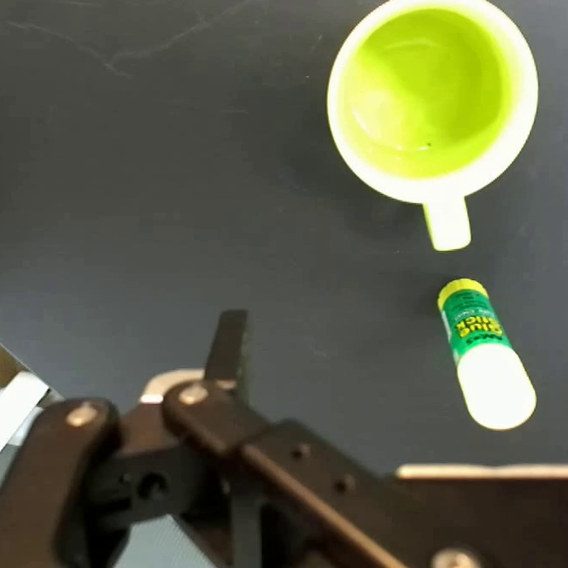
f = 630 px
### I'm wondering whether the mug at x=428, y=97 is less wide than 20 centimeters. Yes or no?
yes

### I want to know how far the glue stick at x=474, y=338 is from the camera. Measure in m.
0.316 meters

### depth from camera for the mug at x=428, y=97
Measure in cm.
34.4 centimeters

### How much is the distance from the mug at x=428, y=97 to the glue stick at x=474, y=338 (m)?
0.133 meters

